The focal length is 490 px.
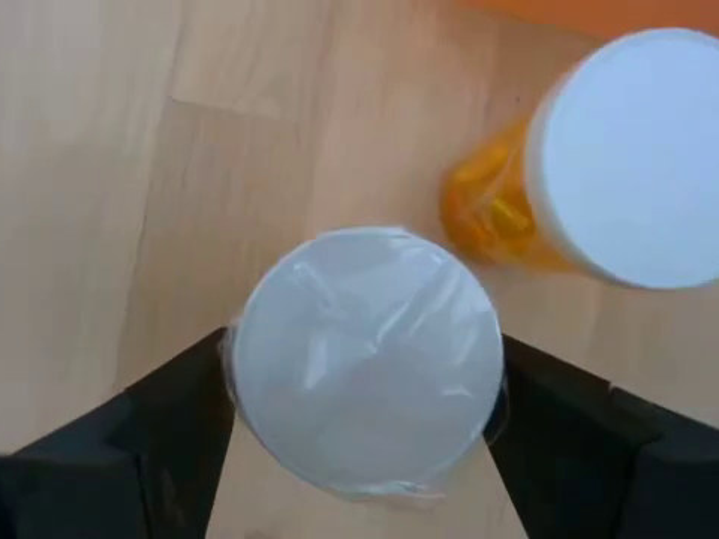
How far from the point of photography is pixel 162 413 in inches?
2.55

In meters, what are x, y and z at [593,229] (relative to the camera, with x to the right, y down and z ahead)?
(0.039, -0.007, 0.086)

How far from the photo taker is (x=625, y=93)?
0.09 meters

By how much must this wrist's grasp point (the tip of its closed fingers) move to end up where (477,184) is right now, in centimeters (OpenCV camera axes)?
(2.8, -3.9, 1.2)

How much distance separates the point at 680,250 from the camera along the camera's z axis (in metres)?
0.09

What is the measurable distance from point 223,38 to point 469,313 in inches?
4.41

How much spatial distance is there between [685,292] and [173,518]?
16.4 cm

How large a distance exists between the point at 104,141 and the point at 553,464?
137 mm

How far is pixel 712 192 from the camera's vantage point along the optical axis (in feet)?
0.29

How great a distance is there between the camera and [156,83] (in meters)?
0.14

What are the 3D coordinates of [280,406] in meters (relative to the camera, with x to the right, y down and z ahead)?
(-0.013, 0.023, 0.079)

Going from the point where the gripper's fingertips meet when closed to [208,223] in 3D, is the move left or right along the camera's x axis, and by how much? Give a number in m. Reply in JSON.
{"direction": "left", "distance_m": 0.045}

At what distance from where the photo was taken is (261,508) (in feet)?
0.47

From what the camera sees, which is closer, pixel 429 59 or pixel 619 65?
pixel 619 65

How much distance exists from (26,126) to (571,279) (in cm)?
17.0

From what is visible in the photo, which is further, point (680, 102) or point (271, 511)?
point (271, 511)

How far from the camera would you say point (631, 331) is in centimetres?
16.0

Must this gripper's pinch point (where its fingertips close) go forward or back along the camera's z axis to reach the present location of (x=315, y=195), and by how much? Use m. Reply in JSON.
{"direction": "forward", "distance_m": 0.035}

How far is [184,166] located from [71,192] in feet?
0.11

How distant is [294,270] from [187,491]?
0.126ft

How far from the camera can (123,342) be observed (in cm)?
13.6

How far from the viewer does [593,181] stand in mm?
86

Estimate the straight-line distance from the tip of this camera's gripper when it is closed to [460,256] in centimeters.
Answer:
5.7

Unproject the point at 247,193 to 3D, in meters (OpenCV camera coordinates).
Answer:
(-0.033, -0.022, 0.142)

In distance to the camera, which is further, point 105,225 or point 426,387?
point 105,225
